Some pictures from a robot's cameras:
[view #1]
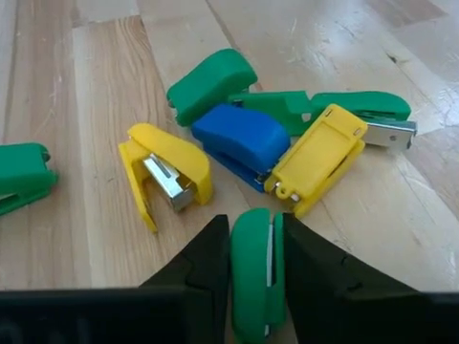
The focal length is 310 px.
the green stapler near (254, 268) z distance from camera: 8.7 cm
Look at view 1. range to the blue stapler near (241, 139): 11.1 cm
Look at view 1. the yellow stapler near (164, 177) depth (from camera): 11.2 cm
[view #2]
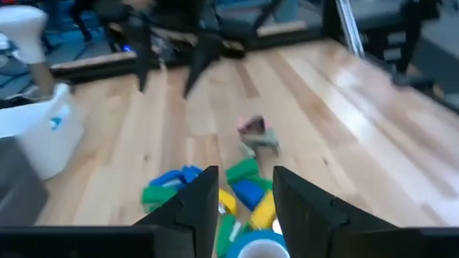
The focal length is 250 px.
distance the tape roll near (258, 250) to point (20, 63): 377.3 cm
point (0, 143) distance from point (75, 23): 393.4 cm
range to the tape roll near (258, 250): 20.4 cm
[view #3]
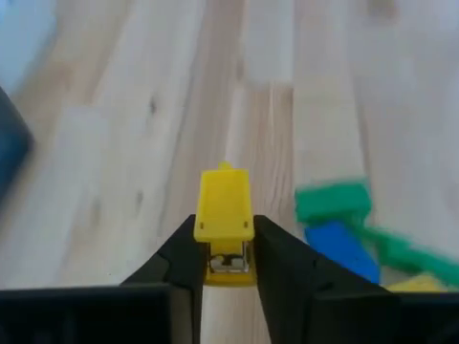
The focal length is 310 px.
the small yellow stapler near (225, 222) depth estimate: 9.0 cm
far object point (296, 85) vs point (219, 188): Point (296, 85)
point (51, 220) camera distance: 18.4 cm
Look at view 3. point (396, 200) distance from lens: 18.7 cm
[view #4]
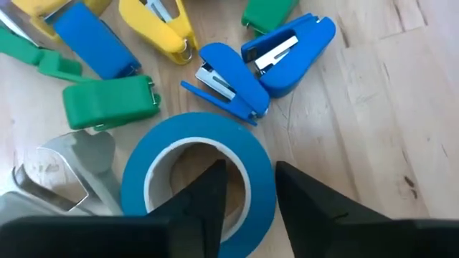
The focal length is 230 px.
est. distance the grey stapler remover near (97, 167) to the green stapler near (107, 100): 3.0 cm
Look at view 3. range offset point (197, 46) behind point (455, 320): 22.2 cm
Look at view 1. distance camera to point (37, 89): 15.9 cm
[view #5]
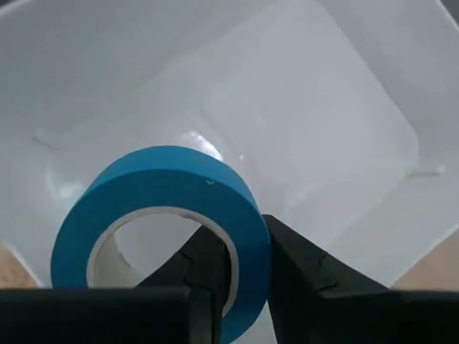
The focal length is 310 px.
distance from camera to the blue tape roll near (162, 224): 15.1 cm
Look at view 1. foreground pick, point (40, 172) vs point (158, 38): Point (40, 172)
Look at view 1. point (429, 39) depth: 17.2 cm
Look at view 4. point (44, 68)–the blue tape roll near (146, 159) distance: 6.1 cm
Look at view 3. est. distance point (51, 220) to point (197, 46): 17.7 cm
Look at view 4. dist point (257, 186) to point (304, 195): 1.8 cm
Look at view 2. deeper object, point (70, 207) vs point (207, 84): Point (207, 84)
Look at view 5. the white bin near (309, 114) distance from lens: 16.9 cm
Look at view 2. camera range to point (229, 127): 37.3 cm
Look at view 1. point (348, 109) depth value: 12.3 cm
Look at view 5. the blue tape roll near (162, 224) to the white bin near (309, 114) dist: 9.6 cm
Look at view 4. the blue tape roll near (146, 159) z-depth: 8.9 cm
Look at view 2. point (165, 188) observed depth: 26.8 cm
